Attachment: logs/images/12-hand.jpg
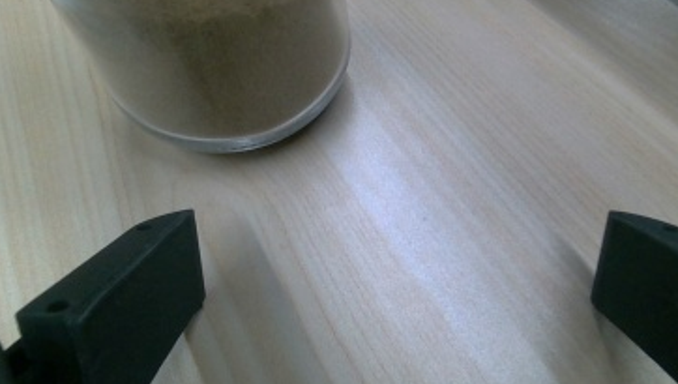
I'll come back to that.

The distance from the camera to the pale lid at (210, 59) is 11.5 centimeters.
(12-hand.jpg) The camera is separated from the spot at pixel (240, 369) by 11.6 centimeters.
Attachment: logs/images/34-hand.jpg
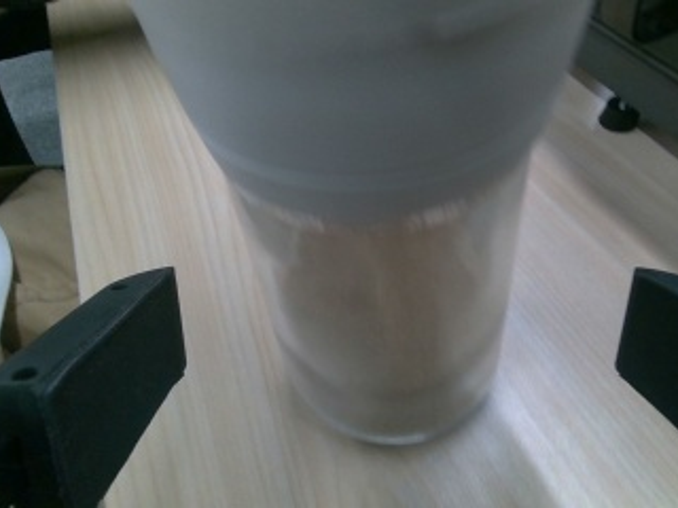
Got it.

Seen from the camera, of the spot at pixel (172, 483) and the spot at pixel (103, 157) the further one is the spot at pixel (103, 157).
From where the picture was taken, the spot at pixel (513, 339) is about 14.1 centimeters away.
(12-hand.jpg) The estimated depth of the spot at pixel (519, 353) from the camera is 11.3 centimeters.
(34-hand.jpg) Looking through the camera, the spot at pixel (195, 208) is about 18.6 centimeters away.
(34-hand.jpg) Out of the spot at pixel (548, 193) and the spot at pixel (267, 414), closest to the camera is the spot at pixel (267, 414).
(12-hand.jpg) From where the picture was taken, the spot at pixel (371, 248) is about 13.1 centimeters away.
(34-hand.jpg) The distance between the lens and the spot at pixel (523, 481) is 11.9 centimeters.
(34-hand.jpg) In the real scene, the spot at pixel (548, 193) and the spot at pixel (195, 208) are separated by 13.7 centimeters, point to point.
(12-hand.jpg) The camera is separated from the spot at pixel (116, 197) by 14.6 centimeters.
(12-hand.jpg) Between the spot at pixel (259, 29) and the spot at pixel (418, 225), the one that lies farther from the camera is the spot at pixel (418, 225).
